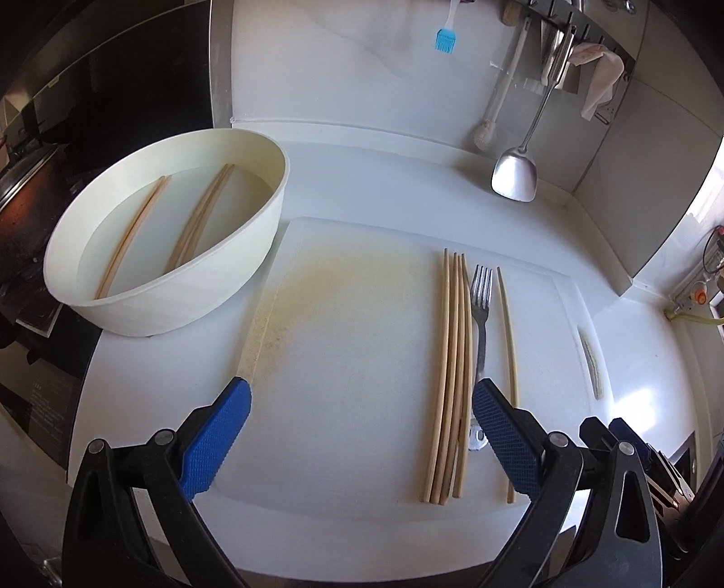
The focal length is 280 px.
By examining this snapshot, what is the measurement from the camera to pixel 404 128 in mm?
428

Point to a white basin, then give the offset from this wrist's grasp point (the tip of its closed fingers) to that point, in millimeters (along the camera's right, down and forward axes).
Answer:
(150, 312), offset (-151, -27, 25)

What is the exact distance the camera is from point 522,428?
7.0 cm

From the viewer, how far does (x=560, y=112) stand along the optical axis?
1.110 ft

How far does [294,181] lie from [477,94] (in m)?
0.35

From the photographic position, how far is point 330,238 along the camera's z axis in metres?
0.28

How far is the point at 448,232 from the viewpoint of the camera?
33.1 cm

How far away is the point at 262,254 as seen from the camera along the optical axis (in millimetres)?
232

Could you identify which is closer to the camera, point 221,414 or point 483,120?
point 221,414

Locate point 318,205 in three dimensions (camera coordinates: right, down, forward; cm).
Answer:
(-5.3, -11.8, 32.2)

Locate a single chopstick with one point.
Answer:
(508, 335)

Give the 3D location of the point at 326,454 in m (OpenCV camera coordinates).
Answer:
(-0.024, 0.101, 0.163)

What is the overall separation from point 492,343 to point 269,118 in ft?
1.65

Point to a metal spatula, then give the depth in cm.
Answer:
(516, 177), 39.3 cm

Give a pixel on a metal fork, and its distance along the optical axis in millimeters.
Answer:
(481, 312), 248 millimeters

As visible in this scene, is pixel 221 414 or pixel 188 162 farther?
pixel 188 162

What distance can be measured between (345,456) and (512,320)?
0.670 ft

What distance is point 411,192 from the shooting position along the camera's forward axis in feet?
1.23

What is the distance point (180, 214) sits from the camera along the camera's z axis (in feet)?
0.83

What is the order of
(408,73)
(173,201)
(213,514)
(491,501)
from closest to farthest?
1. (213,514)
2. (491,501)
3. (173,201)
4. (408,73)

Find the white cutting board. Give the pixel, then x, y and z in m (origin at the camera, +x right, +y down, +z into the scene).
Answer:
[353, 344], at (-0.007, 0.033, 0.214)

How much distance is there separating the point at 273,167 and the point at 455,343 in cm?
26.4
